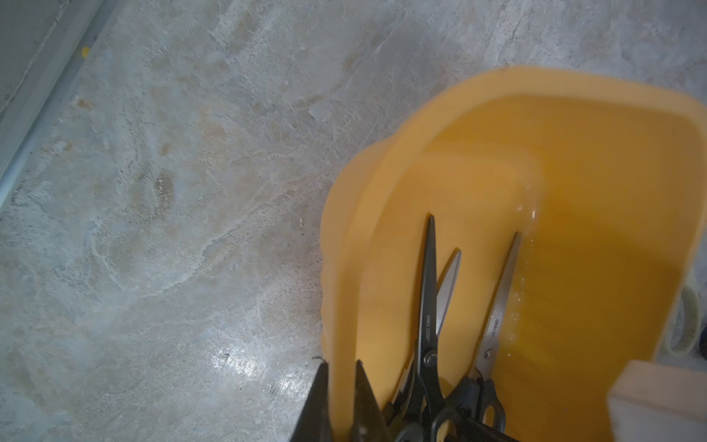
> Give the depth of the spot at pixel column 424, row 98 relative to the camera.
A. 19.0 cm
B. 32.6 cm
A.
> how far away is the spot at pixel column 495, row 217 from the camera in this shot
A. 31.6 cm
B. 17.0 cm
B.
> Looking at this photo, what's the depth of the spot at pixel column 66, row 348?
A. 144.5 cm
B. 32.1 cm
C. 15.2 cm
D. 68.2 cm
C.
